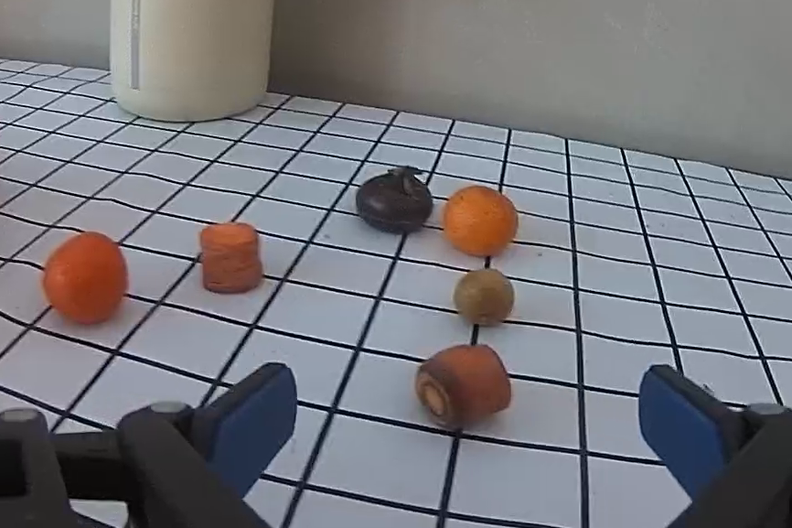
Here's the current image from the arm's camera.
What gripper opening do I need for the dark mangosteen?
4.2 centimetres.
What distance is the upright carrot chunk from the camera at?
30.0 centimetres.
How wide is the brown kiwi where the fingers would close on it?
2.7 centimetres.
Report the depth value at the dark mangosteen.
37.3 centimetres.
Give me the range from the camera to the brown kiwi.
30.0 centimetres.
